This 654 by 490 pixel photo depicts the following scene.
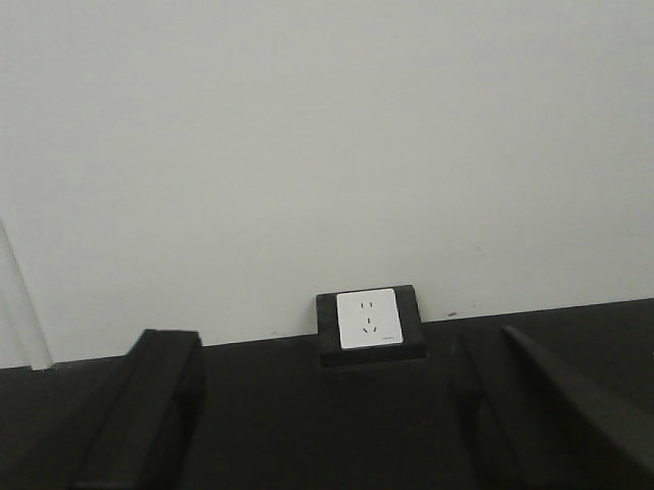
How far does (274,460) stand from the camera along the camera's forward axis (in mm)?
559

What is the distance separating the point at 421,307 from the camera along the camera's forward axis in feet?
2.537

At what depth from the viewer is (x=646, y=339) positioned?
67.8 cm

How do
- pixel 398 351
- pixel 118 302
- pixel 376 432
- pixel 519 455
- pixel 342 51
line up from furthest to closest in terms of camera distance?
pixel 118 302 → pixel 398 351 → pixel 342 51 → pixel 376 432 → pixel 519 455

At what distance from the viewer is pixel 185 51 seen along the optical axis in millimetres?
643

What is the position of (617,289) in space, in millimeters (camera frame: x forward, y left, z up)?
(764, -436, -92)

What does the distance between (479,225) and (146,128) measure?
1.574 feet

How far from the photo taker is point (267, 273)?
0.751 m

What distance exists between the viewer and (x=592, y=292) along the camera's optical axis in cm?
76.6

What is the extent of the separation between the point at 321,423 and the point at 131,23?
0.542m

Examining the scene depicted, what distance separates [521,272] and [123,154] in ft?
1.942

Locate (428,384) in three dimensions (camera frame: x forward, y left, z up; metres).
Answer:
(0.647, -0.130, -0.200)

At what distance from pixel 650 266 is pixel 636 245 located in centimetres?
4.5

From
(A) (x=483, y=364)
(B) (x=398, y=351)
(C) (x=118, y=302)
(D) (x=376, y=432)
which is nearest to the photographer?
(A) (x=483, y=364)

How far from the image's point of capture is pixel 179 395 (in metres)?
0.097

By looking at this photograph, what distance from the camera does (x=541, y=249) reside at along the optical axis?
74.1cm

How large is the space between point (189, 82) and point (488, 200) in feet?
1.433

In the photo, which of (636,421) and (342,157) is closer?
(636,421)

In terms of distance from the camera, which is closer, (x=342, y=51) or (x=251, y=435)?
(x=251, y=435)

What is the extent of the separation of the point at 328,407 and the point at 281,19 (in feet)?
1.597

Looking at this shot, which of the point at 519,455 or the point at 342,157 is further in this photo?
the point at 342,157

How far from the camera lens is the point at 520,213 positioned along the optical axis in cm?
72.2

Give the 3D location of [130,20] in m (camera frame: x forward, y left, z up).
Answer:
(0.631, 0.243, 0.257)
